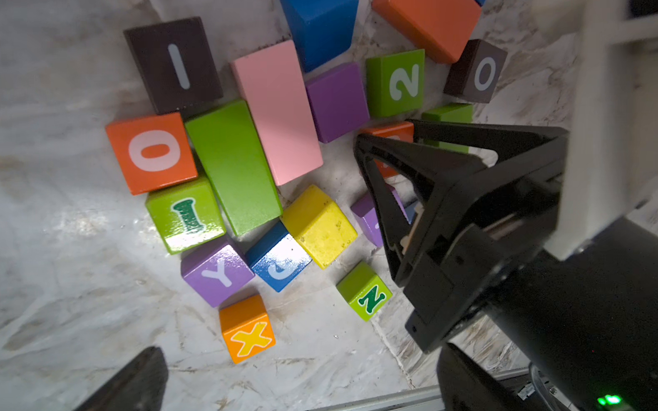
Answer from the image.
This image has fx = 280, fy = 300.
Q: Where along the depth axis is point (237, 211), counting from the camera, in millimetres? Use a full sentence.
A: Point (237, 211) appears at a camera distance of 140 millimetres.
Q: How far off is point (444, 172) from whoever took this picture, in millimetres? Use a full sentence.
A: Seen from the camera, point (444, 172) lies at a depth of 107 millimetres.
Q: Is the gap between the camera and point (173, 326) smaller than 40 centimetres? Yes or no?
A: yes
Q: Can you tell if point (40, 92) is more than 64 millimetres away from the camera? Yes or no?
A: yes
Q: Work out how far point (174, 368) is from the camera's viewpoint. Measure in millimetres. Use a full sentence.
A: Point (174, 368) has a depth from the camera of 173 millimetres.
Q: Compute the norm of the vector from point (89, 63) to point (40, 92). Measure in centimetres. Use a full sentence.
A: The 3D distance between point (89, 63) and point (40, 92) comes to 2.1 centimetres.
